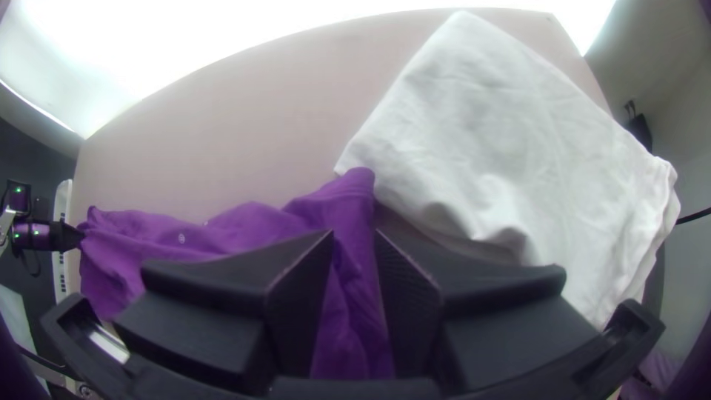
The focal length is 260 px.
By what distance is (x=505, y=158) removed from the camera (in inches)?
6.24

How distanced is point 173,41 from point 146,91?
0.397 ft

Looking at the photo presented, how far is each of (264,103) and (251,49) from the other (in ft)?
0.368

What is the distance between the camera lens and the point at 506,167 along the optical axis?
6.19 inches

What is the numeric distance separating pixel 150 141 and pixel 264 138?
241 mm

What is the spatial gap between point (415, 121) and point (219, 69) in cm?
30.3

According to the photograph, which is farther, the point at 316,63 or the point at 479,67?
the point at 316,63

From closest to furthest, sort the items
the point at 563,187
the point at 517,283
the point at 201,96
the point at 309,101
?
the point at 517,283 < the point at 563,187 < the point at 309,101 < the point at 201,96

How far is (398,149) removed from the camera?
173mm

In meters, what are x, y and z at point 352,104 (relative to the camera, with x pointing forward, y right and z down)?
(0.246, -0.004, -0.064)

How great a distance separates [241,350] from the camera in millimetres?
32

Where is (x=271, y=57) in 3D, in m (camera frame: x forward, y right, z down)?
(0.296, -0.110, -0.147)

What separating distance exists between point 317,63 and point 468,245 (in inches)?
9.59

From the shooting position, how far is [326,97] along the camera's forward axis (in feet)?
0.839

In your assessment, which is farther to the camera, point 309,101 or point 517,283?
point 309,101

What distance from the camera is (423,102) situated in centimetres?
18.2

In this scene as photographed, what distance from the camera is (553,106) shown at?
0.146 metres

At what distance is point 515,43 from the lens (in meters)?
0.166

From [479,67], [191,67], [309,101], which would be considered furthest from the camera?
[191,67]

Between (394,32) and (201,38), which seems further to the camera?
(201,38)

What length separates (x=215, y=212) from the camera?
0.244 m

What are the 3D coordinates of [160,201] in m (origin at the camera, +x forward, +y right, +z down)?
(0.268, -0.265, 0.043)

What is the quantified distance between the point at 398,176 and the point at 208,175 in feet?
0.719
